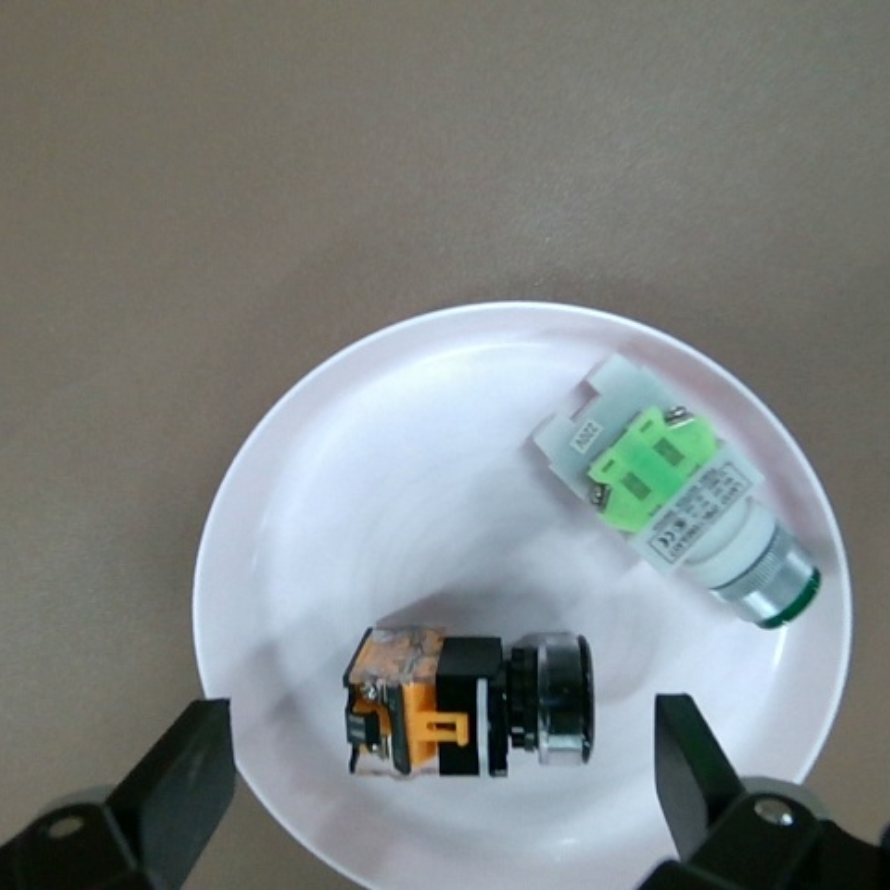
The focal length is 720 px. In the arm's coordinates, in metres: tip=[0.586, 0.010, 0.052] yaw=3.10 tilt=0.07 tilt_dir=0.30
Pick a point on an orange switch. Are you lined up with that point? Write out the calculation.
Orange switch: at (470, 703)
Going straight down, the gripper lands at: (455, 654)
Offset right in the picture ≈ 0.004 m
Offset up in the picture ≈ -0.011 m
Picture right, in the arm's axes = (cos(yaw), sin(yaw)) = (cos(3.10), sin(3.10)) = (-0.999, 0.042)
Picture up, in the arm's axes = (-sin(yaw), cos(yaw)) = (-0.042, -0.999)
Move = offset right × picture right + offset up × picture up = 0.004 × (-0.999, 0.042) + (-0.011) × (-0.042, -0.999) = (-0.004, 0.011) m
Target = tip + move = (0.586, 0.010) + (-0.004, 0.011) = (0.582, 0.021) m
Distance to move = √((-0.004)² + 0.011²) = 0.012 m
Lined up (within 0.02 m)? 0.012 < 0.02, so yes
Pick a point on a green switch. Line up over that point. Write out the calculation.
Green switch: at (681, 492)
Going straight down, the gripper lands at: (455, 654)
Offset right in the picture ≈ 0.058 m
Offset up in the picture ≈ 0.044 m
Picture right, in the arm's axes = (cos(yaw), sin(yaw)) = (cos(3.10), sin(3.10)) = (-0.999, 0.042)
Picture up, in the arm's axes = (-sin(yaw), cos(yaw)) = (-0.042, -0.999)
Move = offset right × picture right + offset up × picture up = 0.058 × (-0.999, 0.042) + 0.044 × (-0.042, -0.999) = (-0.060, -0.042) m
Target = tip + move = (0.586, 0.010) + (-0.060, -0.042) = (0.526, -0.032) m
Distance to move = √((-0.060)² + (-0.042)²) = 0.073 m
Lined up before moving (within 0.02 m)? 0.073 ≥ 0.02, so no
